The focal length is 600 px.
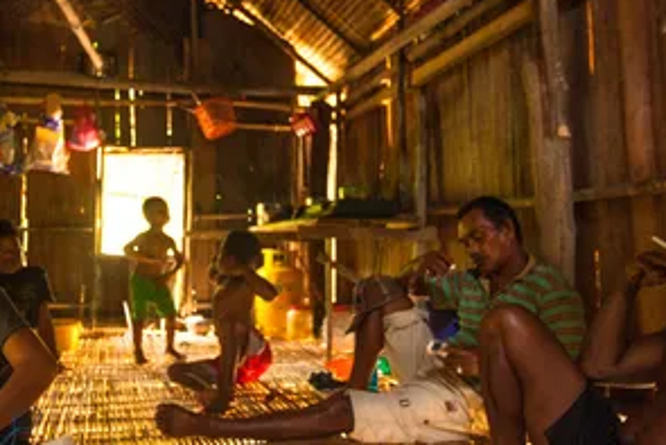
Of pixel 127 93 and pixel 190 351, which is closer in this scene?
pixel 190 351

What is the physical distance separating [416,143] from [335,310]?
201 centimetres

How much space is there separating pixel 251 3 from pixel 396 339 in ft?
19.9

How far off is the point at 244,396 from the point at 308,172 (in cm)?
511

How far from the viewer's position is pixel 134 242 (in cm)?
656

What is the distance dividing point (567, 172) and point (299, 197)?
5.59m

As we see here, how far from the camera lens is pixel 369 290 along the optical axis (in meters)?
4.05

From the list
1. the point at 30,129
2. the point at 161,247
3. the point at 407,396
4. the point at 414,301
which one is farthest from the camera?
the point at 30,129

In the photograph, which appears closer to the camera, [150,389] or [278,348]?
[150,389]

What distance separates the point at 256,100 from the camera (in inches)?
375

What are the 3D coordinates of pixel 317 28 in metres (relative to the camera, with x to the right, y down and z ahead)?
(-0.27, -2.57, 8.09)

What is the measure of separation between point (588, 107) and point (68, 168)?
7160 millimetres

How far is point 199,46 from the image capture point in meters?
9.34

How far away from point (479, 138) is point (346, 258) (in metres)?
3.15

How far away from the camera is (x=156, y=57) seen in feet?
30.5

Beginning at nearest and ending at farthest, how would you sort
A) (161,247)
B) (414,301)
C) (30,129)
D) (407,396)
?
1. (407,396)
2. (414,301)
3. (161,247)
4. (30,129)

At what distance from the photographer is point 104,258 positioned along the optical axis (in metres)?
8.90

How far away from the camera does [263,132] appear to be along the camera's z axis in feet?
32.0

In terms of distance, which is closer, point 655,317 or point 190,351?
point 655,317

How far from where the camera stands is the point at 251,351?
15.6 feet

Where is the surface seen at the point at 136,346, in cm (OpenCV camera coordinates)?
(-211, 133, 607)

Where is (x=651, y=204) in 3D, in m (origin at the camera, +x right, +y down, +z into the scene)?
(1.82, -0.10, 3.96)

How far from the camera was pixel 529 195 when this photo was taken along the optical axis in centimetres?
502
